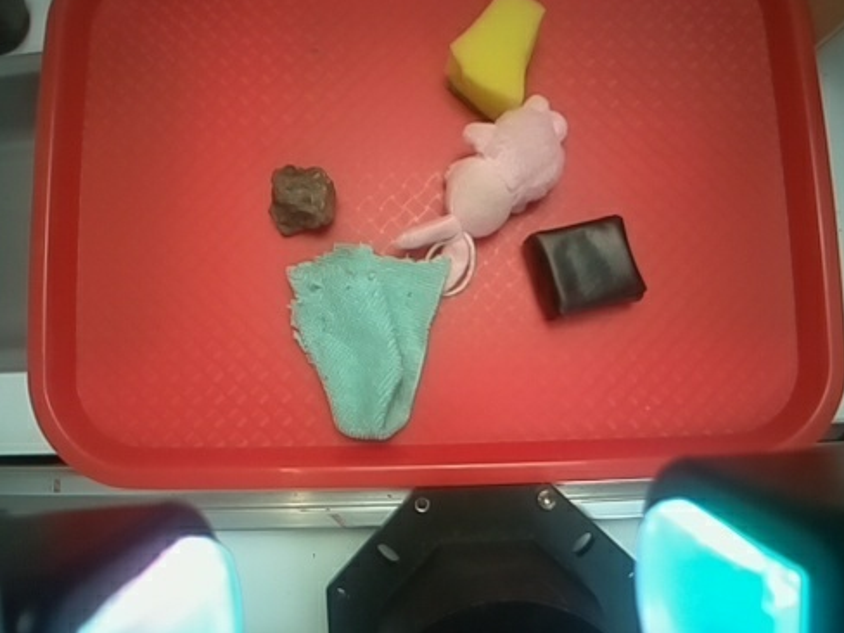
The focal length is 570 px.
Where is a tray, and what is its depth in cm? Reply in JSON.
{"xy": [161, 125], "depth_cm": 28.6}
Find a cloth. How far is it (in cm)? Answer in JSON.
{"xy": [364, 334], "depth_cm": 26.5}
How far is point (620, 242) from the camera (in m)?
0.266
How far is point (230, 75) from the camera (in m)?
0.289
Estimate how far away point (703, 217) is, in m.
0.293
